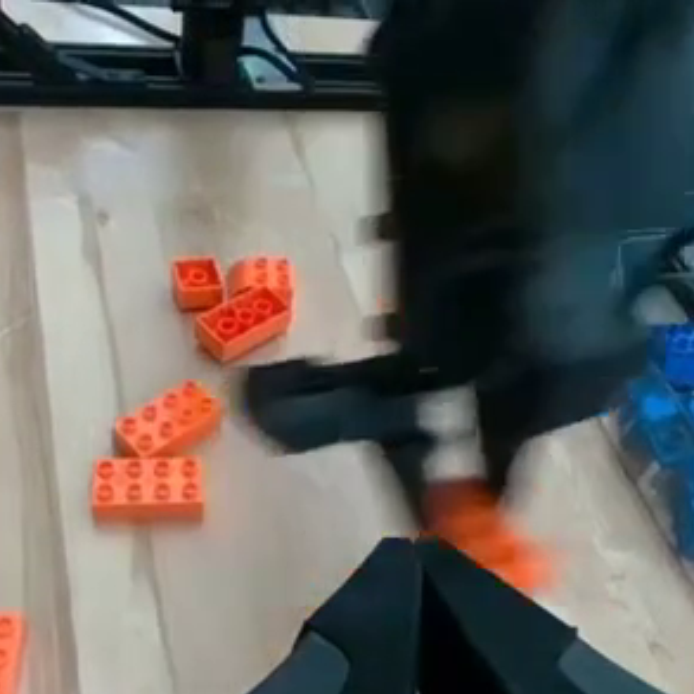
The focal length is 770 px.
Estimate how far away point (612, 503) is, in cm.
53.4
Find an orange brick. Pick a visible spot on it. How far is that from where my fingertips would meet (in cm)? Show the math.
Where the fingertips would meet: at (423, 560), depth ≈ 10.9 cm
Orange brick: at (178, 418), depth ≈ 48.2 cm
Ahead = object depth - fingertip depth = 48.2 - 10.9 = 37.3 cm
Right of the fingertips ≈ -11.6 cm
Down from the fingertips ≈ -2.5 cm
Straight-line distance = sqrt(ahead^2 + right^2 + down^2) = sqrt(37.3^2 + (-11.6)^2 + (-2.5)^2) = 39.1 cm
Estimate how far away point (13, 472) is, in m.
0.457
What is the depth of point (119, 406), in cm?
50.0
